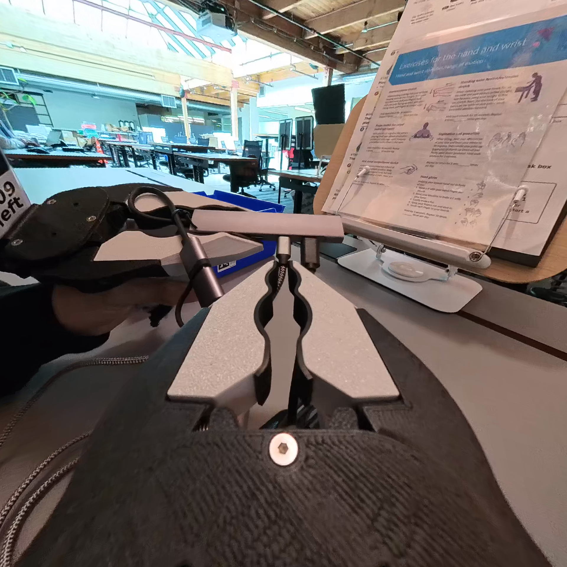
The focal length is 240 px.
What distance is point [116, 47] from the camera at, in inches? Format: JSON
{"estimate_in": 181.9}

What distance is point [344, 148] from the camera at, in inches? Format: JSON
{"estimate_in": 16.4}

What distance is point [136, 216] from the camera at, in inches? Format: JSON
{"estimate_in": 6.6}

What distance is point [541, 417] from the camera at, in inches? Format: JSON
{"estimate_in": 8.5}

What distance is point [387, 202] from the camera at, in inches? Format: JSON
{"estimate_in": 13.9}

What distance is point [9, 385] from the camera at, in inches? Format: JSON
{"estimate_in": 7.7}

